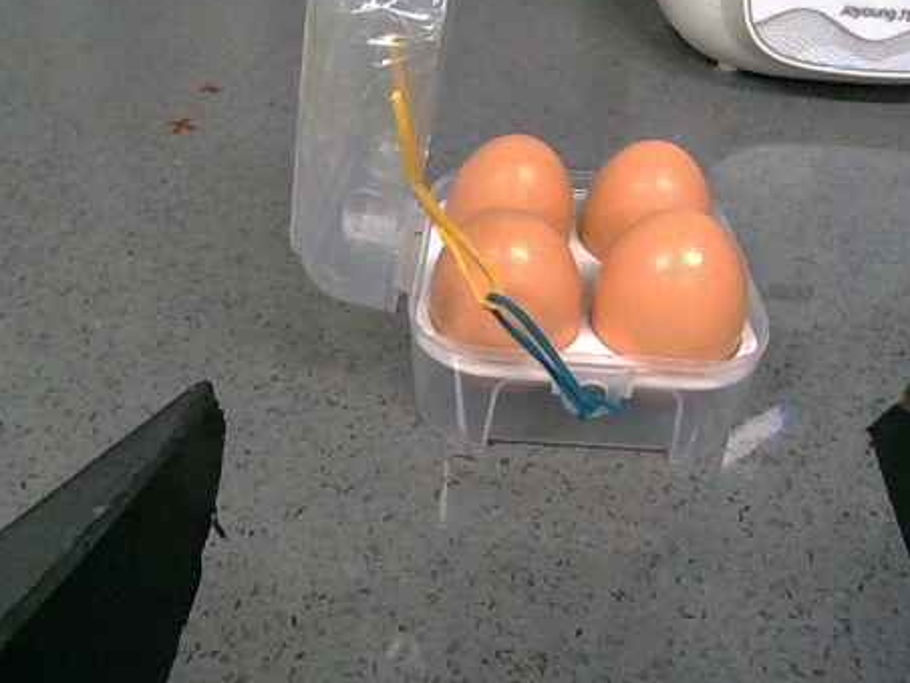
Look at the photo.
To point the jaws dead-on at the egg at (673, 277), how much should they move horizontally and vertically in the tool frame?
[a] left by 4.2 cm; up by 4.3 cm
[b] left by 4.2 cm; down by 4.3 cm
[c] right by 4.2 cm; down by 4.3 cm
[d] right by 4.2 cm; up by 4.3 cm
[c]
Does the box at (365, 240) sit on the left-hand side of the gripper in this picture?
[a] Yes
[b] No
[a]
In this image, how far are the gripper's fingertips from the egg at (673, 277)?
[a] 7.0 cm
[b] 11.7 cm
[b]
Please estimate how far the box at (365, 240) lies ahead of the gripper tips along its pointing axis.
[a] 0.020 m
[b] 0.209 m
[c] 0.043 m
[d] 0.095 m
[d]
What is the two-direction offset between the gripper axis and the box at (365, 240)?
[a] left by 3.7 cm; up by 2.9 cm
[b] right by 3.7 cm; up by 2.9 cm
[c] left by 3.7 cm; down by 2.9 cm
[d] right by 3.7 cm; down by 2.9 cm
[c]
